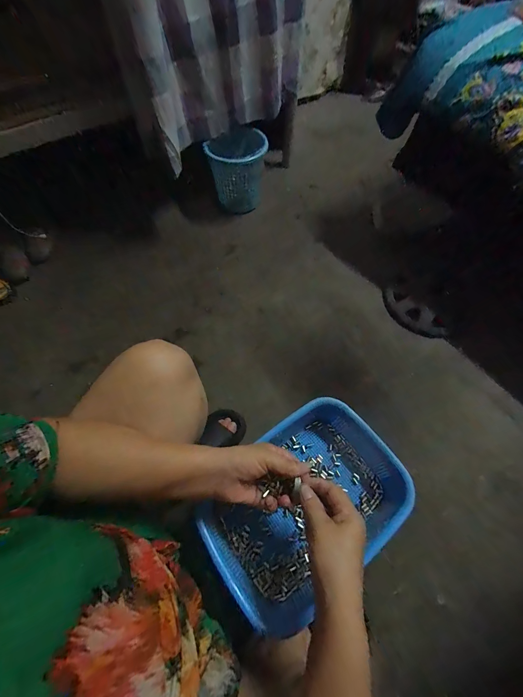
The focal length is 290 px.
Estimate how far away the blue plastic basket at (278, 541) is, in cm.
44.1
